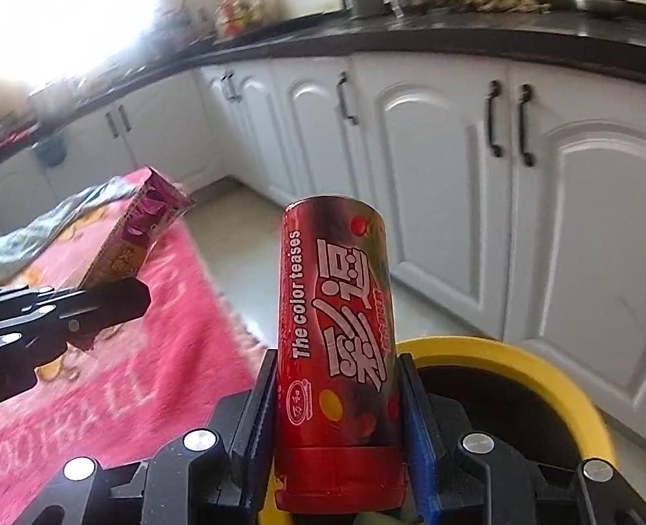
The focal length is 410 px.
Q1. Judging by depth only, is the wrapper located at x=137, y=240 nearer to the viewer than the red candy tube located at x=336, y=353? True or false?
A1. false

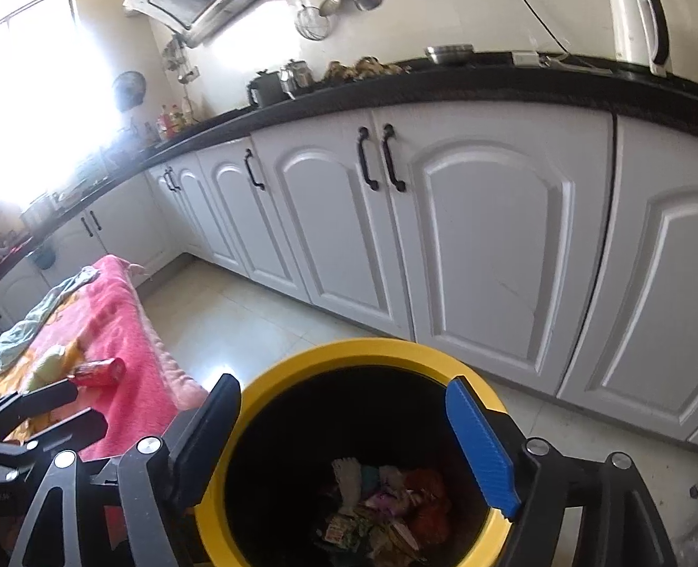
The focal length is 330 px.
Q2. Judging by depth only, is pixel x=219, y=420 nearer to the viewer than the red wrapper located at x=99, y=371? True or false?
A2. true

